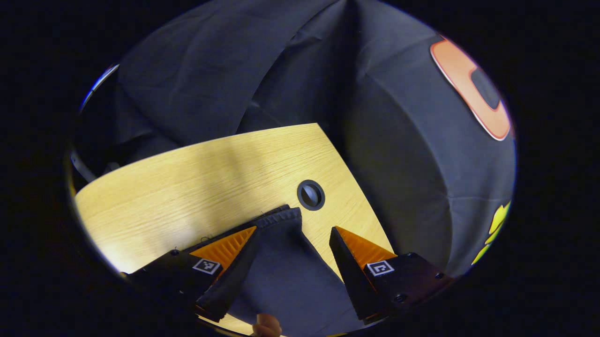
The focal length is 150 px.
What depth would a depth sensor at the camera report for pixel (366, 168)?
approx. 33.3 centimeters

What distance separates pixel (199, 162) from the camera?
approx. 15.7 centimeters

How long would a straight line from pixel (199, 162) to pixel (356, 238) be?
approx. 19.7 centimeters

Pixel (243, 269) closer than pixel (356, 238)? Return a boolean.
true

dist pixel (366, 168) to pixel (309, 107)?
approx. 24.7 centimeters

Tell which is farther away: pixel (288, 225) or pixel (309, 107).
pixel (309, 107)

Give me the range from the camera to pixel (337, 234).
approx. 12.4 centimeters

